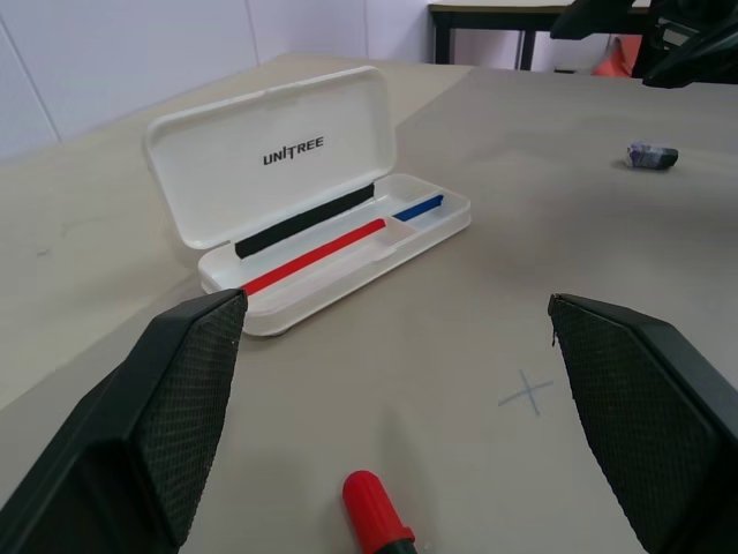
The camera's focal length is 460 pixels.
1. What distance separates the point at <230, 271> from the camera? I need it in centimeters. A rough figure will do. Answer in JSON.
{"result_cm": 31}
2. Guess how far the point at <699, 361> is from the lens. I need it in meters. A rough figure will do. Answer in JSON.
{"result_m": 0.07}
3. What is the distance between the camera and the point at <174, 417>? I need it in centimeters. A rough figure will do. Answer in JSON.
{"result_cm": 7}
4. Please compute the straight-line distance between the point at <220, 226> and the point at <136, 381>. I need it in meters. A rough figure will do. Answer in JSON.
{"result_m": 0.25}
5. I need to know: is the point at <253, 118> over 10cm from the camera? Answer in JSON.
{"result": true}
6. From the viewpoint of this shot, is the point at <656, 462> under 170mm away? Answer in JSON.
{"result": true}
